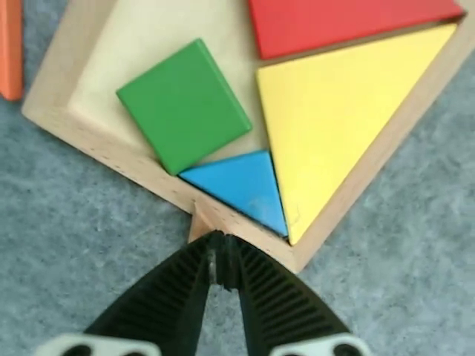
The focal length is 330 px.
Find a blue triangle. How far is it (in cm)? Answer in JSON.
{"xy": [241, 181], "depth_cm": 12.4}
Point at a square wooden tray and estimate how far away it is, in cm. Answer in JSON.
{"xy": [105, 42], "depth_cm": 11.4}
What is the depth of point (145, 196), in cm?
13.4
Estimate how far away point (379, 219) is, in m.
0.138
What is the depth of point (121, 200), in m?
0.134
